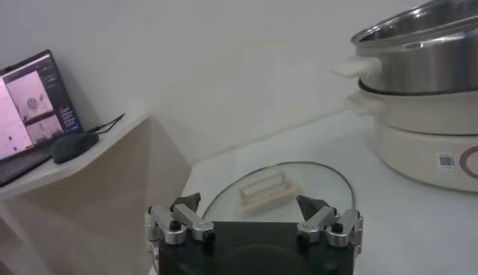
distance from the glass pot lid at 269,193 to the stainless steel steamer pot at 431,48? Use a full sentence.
The distance from the glass pot lid at 269,193 to the stainless steel steamer pot at 431,48 is 297 millimetres.
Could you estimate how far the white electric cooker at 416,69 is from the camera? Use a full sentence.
The white electric cooker at 416,69 sits 284 millimetres from the camera.
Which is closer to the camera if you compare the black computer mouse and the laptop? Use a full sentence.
Checking the black computer mouse against the laptop, the one with less depth is the black computer mouse.
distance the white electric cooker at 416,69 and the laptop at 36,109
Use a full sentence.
In the real scene, the white electric cooker at 416,69 and the laptop at 36,109 are separated by 875 millimetres, point to point.
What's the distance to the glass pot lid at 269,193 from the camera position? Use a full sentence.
The range from the camera to the glass pot lid at 269,193 is 426 millimetres.
